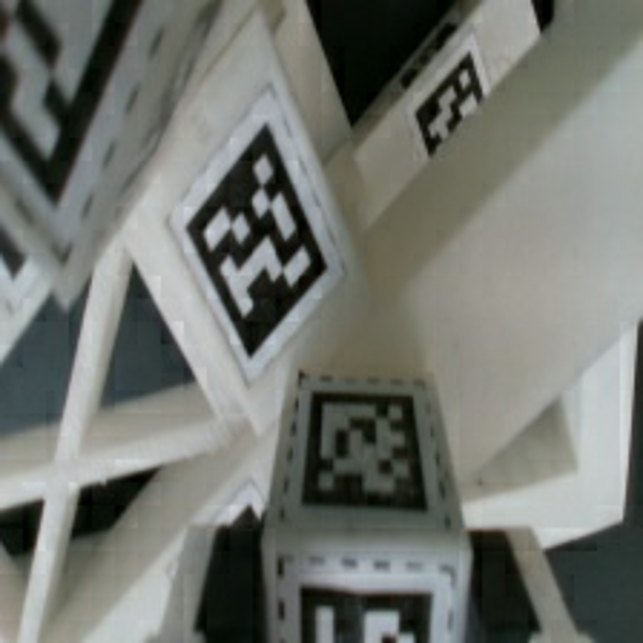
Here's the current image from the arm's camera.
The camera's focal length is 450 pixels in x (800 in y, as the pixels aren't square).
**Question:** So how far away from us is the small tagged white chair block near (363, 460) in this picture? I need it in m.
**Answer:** About 0.068m.

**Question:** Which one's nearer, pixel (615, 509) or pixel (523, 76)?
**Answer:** Pixel (523, 76).

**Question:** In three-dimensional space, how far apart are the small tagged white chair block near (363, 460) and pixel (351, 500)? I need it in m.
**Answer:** About 0.005m.

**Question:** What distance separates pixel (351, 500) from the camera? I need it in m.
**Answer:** About 0.064m.

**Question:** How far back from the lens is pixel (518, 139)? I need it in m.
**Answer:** About 0.081m.

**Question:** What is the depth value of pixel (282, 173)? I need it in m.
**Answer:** About 0.079m.

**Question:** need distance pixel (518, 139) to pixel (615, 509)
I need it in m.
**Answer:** About 0.124m.

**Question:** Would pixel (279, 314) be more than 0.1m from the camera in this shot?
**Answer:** No.

